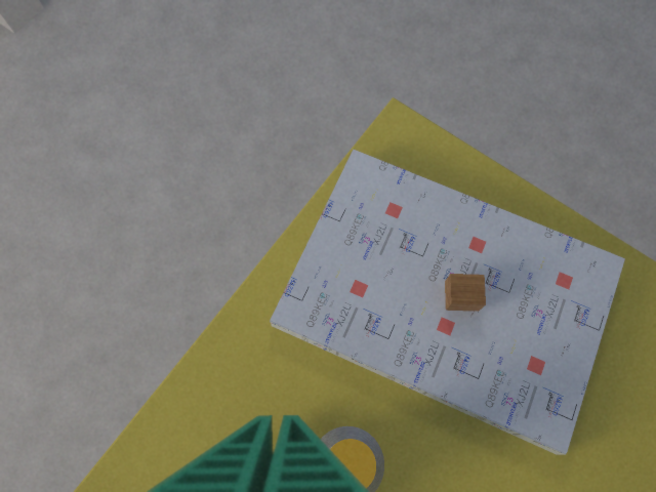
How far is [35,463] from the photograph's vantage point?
120.8cm

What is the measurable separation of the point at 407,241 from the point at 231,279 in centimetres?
88.7

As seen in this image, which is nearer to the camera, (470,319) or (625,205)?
(470,319)

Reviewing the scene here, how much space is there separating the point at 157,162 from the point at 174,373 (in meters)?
1.032

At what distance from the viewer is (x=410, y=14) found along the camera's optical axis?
1574mm

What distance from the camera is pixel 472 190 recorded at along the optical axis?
1.764 feet

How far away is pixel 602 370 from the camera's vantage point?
1.598 ft

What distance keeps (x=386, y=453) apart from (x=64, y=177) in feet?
3.951

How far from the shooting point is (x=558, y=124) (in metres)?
1.472

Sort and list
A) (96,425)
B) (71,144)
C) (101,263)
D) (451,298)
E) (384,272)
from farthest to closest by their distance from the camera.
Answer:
(71,144) > (101,263) > (96,425) > (384,272) > (451,298)

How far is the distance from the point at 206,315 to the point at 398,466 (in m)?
0.906

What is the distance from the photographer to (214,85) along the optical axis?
1.498 m

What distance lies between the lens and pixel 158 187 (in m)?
1.407

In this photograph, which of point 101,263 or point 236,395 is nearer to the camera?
point 236,395

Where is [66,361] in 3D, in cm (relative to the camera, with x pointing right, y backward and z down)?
(-55.8, -127.4, 24.6)

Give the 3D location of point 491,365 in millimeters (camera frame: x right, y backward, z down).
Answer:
(128, -466, 93)

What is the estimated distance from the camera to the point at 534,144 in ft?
4.769
